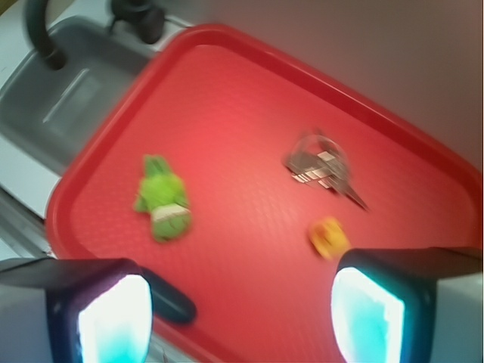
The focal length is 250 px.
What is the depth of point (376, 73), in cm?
24.3
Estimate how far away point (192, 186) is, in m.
0.251
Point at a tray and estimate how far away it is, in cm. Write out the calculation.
Pixel: (234, 197)
Edges: (172, 341), (359, 95)
Size in the image = sqrt((359 - 172)**2 + (341 - 95)**2) = 309 px
Actual size ~ 30.5 cm
Distance = focal length * actual size / size in the image = 250 * 30.5 / 309 = 24.7 cm
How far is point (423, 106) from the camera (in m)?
0.241
